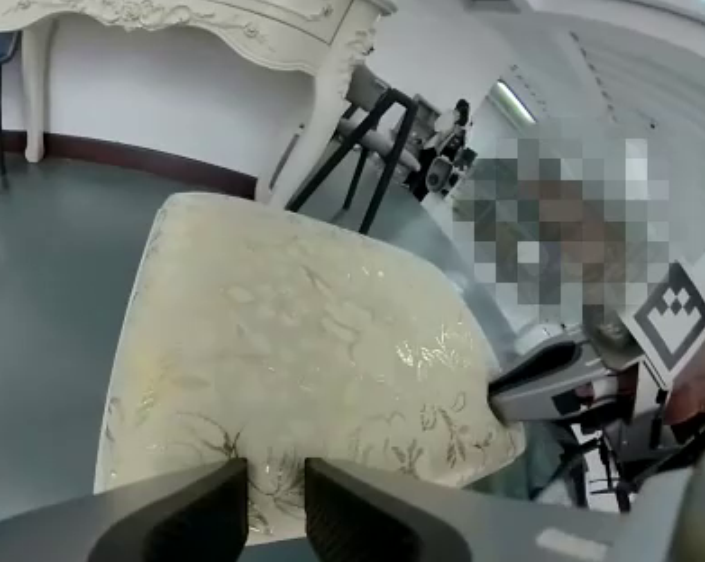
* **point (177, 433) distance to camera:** 0.080 meters
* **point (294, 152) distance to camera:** 0.652 meters
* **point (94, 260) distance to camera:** 0.502 meters
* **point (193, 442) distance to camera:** 0.081 meters
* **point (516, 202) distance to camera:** 5.171 meters
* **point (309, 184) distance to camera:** 1.057 meters
